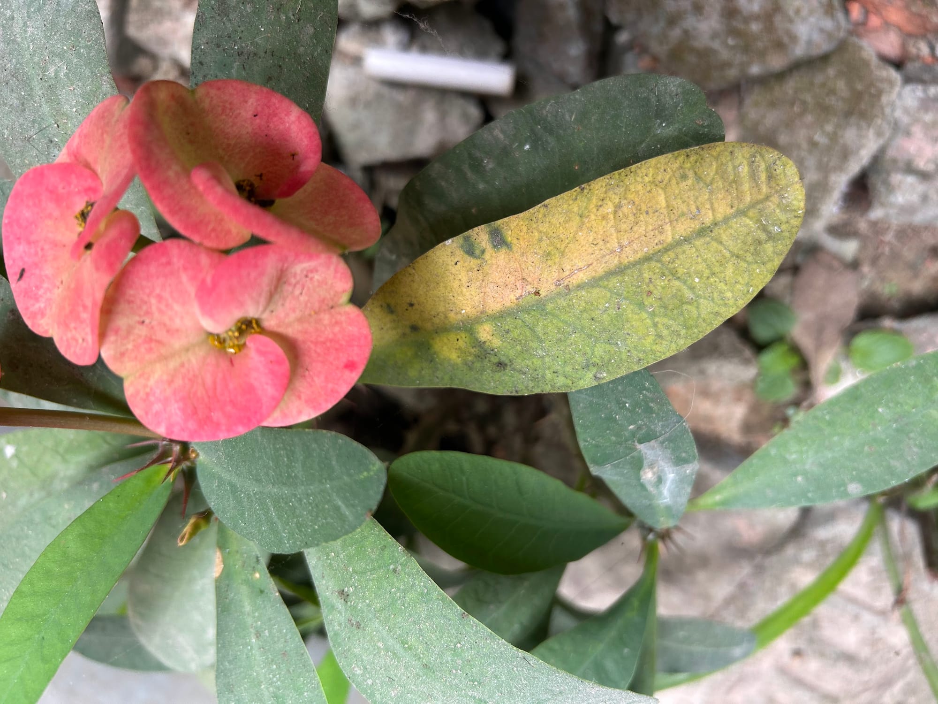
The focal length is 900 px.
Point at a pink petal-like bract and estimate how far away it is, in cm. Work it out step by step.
Position in the image: (242, 169)
Edges: (127, 110), (377, 236)
Apparent span = sqrt((377 - 127)^2 + (236 - 110)^2) = 280 px
Physical span ≈ 4.3 cm
Depth = focal length * physical span / apparent span = 900 * 4.3 / 280 = 13.8 cm
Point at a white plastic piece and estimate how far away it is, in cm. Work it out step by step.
Position in the image: (439, 71)
Edges: (362, 60), (514, 80)
Apparent span = sqrt((514 - 362)^2 + (80 - 60)^2) = 153 px
Physical span ≈ 4.6 cm
Depth = focal length * physical span / apparent span = 900 * 4.6 / 153 = 27.1 cm
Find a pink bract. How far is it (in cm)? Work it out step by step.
Position in the image: (232, 337)
Edges: (103, 340), (369, 333)
Apparent span = sqrt((369 - 103)^2 + (340 - 333)^2) = 266 px
Physical span ≈ 4.0 cm
Depth = focal length * physical span / apparent span = 900 * 4.0 / 266 = 13.5 cm
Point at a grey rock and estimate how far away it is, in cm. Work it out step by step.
Position in the image: (823, 123)
Edges: (801, 235), (851, 38)
Apparent span = sqrt((851 - 801)^2 + (235 - 38)^2) = 203 px
Physical span ≈ 5.7 cm
Depth = focal length * physical span / apparent span = 900 * 5.7 / 203 = 25.3 cm
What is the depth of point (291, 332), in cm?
13.9
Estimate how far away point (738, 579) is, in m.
0.31
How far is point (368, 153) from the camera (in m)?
0.29
